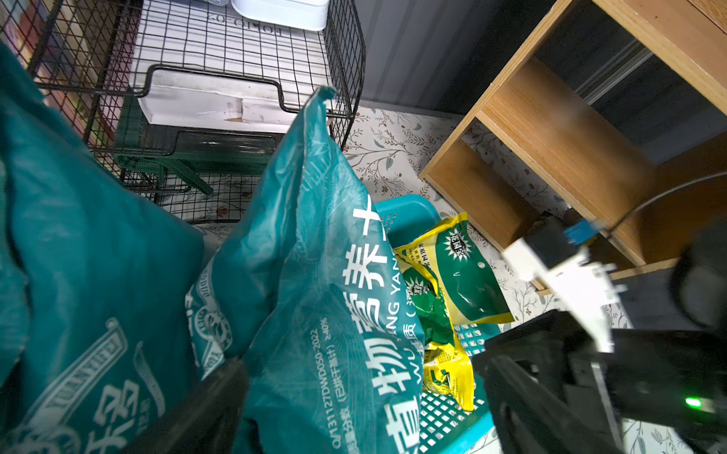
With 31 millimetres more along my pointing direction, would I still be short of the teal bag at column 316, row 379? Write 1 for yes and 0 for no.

0

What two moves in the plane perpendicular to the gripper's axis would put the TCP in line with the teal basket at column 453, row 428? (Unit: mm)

right by 95 / down by 210

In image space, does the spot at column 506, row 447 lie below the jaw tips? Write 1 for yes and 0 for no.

1

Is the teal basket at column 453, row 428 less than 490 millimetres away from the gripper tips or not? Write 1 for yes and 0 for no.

1

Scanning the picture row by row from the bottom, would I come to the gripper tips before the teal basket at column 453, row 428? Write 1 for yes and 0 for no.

0

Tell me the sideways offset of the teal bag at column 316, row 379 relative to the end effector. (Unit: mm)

left by 24

